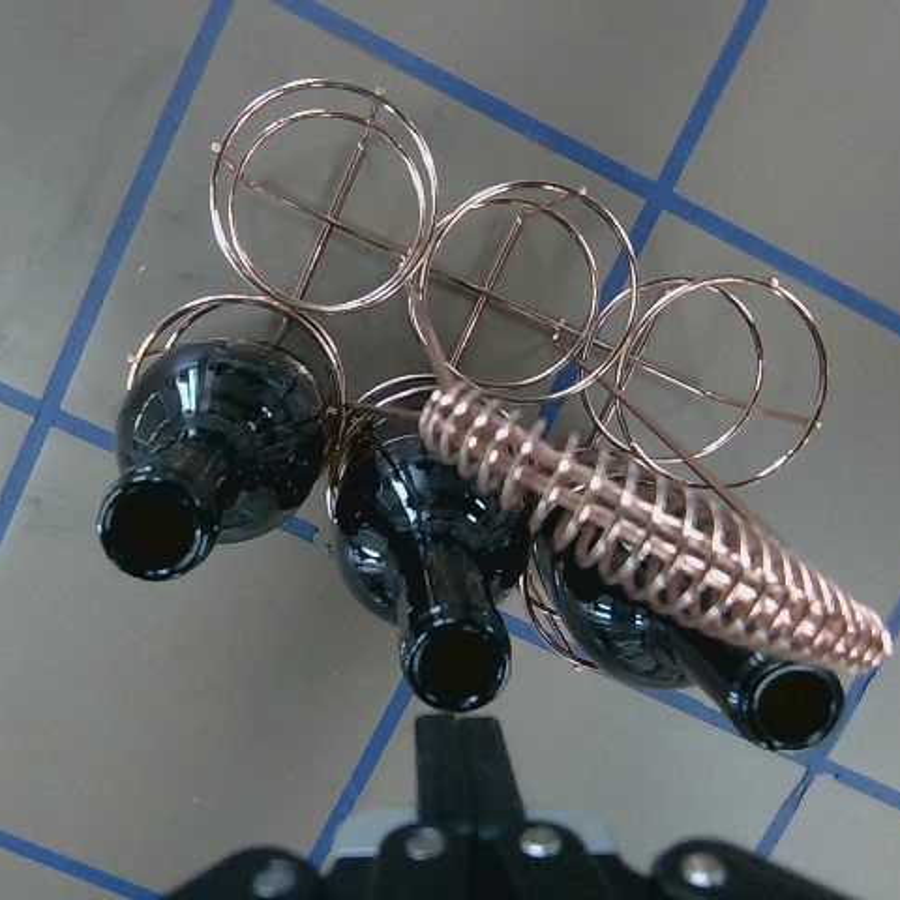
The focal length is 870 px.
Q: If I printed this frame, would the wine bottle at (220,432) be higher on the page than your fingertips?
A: Yep
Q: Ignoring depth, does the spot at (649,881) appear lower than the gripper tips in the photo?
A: Yep
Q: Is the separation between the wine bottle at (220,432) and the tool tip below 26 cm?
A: Yep
